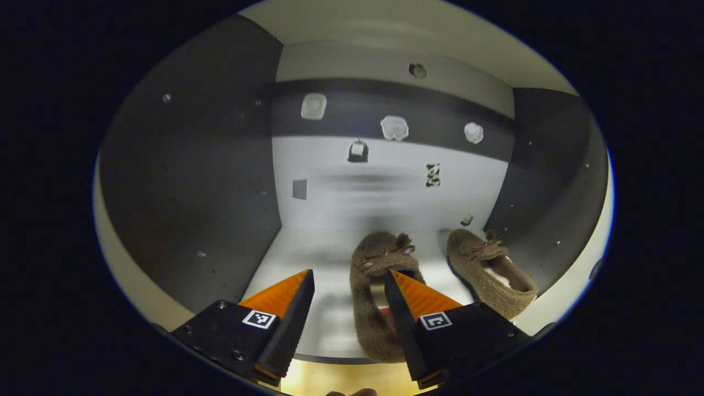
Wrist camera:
In this image, the depth of the spot at pixel column 383, row 207 is roughly 13 inches.
In this image, the depth of the spot at pixel column 414, row 237 is roughly 13 inches.
In this image, the depth of the spot at pixel column 263, row 190 is roughly 10 inches.
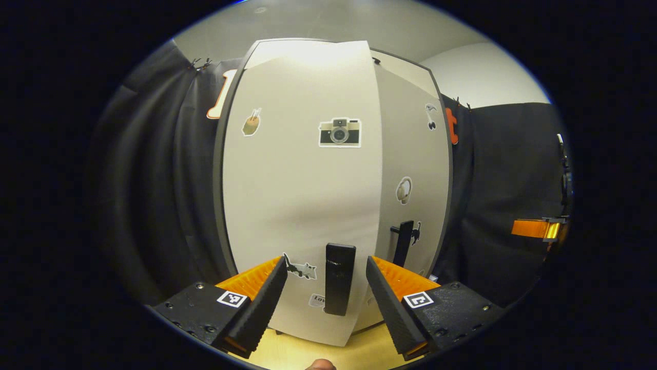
In this image, the depth of the spot at pixel column 217, row 80 is roughly 19 inches.
In this image, the depth of the spot at pixel column 198, row 182 is roughly 21 inches.
In this image, the depth of the spot at pixel column 203, row 105 is roughly 19 inches.
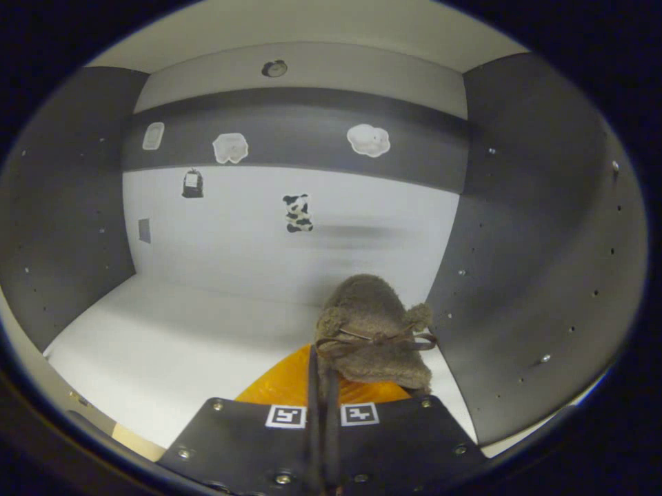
In this image, the depth of the spot at pixel column 236, row 328 is roughly 9 inches.
In this image, the depth of the spot at pixel column 241, row 167 is roughly 9 inches.
In this image, the depth of the spot at pixel column 248, row 190 is roughly 9 inches.
